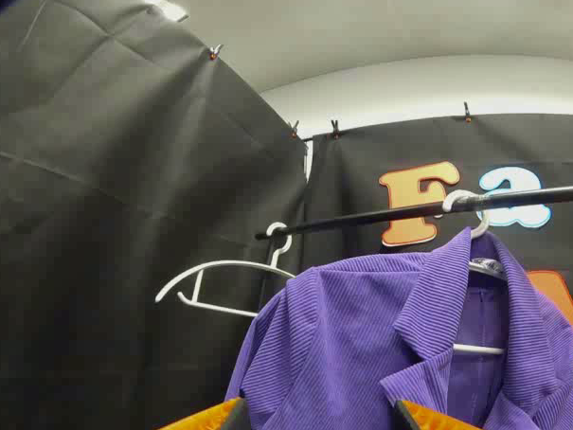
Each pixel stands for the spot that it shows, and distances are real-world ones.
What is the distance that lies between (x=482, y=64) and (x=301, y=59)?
1.575m

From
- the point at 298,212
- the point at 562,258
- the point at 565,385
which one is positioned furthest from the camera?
the point at 298,212

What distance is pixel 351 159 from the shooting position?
1157 mm

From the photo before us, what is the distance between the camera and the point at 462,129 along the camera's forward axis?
3.072 feet

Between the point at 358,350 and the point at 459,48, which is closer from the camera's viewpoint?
the point at 358,350

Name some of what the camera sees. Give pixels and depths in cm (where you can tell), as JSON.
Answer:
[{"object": "white hanger", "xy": [485, 266]}, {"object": "black rail", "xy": [526, 196], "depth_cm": 24.3}]

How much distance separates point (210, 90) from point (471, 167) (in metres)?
0.859

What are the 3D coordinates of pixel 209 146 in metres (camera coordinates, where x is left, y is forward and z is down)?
(0.215, 0.807, -0.220)

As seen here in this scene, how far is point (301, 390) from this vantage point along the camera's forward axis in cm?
22.6

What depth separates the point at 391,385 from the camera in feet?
0.649

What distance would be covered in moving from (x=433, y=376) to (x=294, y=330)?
0.442 feet

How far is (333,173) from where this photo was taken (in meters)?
1.171

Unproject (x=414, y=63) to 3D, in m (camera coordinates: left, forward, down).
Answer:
(-1.043, 2.205, -1.576)

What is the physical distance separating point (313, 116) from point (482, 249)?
7.859ft

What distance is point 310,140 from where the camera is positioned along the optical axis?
4.562 ft

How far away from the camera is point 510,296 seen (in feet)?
0.738

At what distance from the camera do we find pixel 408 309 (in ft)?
0.778

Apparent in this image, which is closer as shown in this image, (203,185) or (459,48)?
(203,185)
